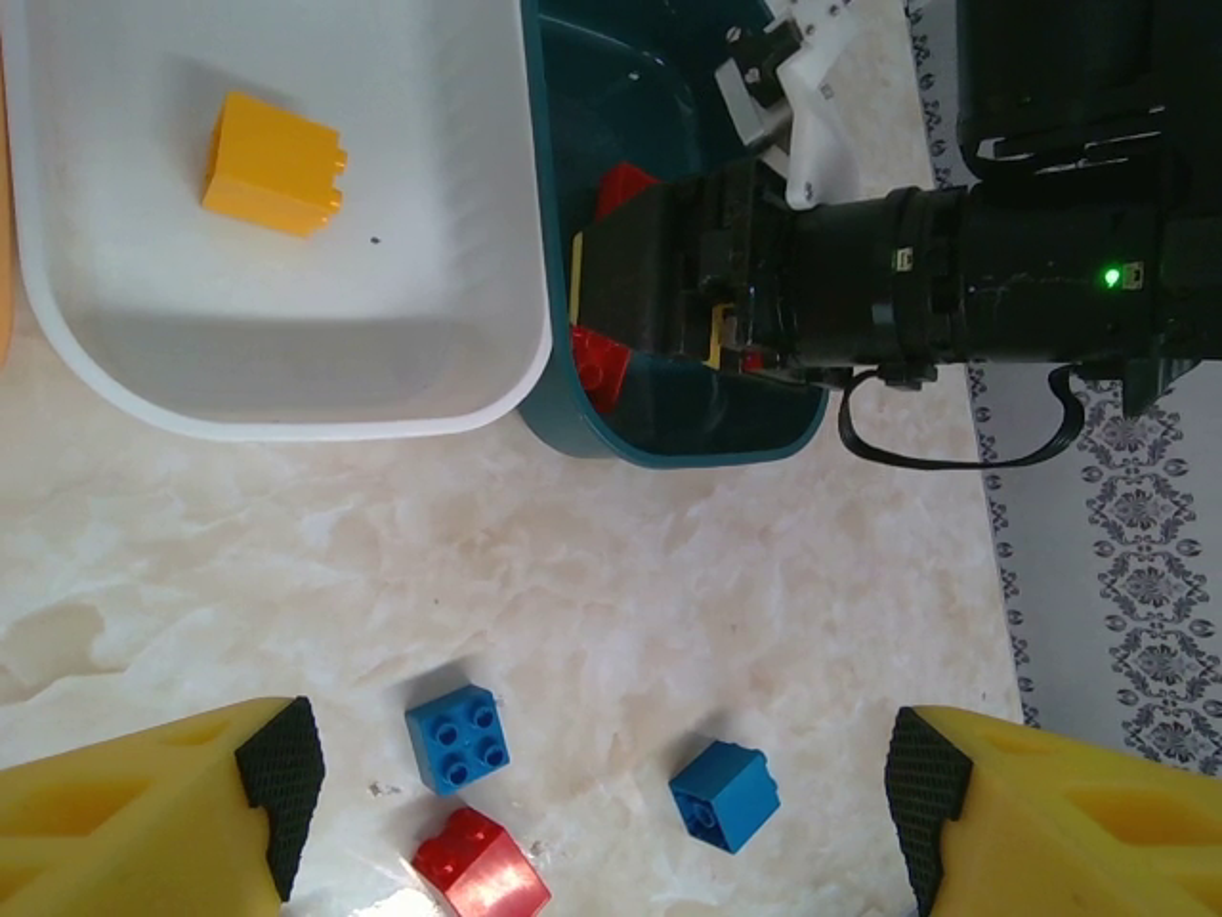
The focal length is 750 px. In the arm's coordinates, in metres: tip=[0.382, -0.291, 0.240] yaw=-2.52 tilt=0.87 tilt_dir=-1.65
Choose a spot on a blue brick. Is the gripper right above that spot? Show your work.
Blue brick: at (455, 726)
Spot straight below the gripper: (229, 638)
Gap right in the picture ~ 0.078 m
Gap up in the picture ~ -0.034 m
Picture right, in the arm's axes = (cos(yaw), sin(yaw)) = (cos(-2.52), sin(-2.52)) = (-0.813, -0.582)
Picture up, in the arm's axes = (-sin(yaw), cos(yaw)) = (0.582, -0.813)
Move = gap right * picture right + gap up * picture up = 0.078 * (-0.813, -0.582) + (-0.034) * (0.582, -0.813) = (-0.083, -0.018) m
Goal = tip + move = (0.382, -0.291) + (-0.083, -0.018) = (0.299, -0.309) m
Distance to move = sqrt((-0.083)**2 + (-0.018)**2) = 0.085 m
Lined up (within 0.02 m)? 0.085 >= 0.02, so no
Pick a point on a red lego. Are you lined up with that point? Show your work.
Red lego: at (472, 860)
Spot straight below the gripper: (229, 638)
Gap right in the picture ~ 0.084 m
Gap up in the picture ~ -0.082 m
Picture right, in the arm's axes = (cos(yaw), sin(yaw)) = (cos(-2.52), sin(-2.52)) = (-0.813, -0.582)
Picture up, in the arm's axes = (-sin(yaw), cos(yaw)) = (0.582, -0.813)
Move = gap right * picture right + gap up * picture up = 0.084 * (-0.813, -0.582) + (-0.082) * (0.582, -0.813) = (-0.116, 0.018) m
Goal = tip + move = (0.382, -0.291) + (-0.116, 0.018) = (0.266, -0.273) m
Distance to move = sqrt((-0.116)**2 + 0.018**2) = 0.117 m
Lined up (within 0.02 m)? 0.117 >= 0.02, so no
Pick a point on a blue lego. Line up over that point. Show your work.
Blue lego: at (722, 791)
Spot straight below the gripper: (229, 638)
Gap right in the picture ~ 0.213 m
Gap up in the picture ~ -0.075 m
Picture right, in the arm's axes = (cos(yaw), sin(yaw)) = (cos(-2.52), sin(-2.52)) = (-0.813, -0.582)
Picture up, in the arm's axes = (-sin(yaw), cos(yaw)) = (0.582, -0.813)
Move = gap right * picture right + gap up * picture up = 0.213 * (-0.813, -0.582) + (-0.075) * (0.582, -0.813) = (-0.217, -0.063) m
Goal = tip + move = (0.382, -0.291) + (-0.217, -0.063) = (0.165, -0.354) m
Distance to move = sqrt((-0.217)**2 + (-0.063)**2) = 0.226 m
Lined up before the move (within 0.02 m)? 0.226 >= 0.02, so no
